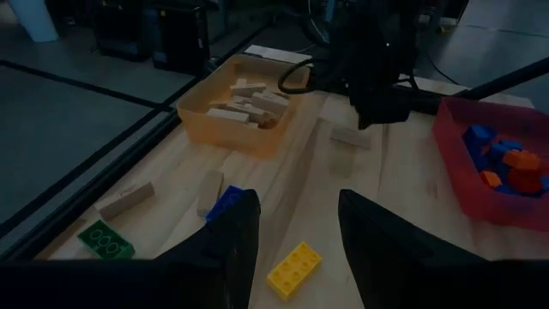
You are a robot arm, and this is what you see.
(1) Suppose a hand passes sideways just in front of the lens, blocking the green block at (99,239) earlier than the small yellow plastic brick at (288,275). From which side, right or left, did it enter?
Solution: left
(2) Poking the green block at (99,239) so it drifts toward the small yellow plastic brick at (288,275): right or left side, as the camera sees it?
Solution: left
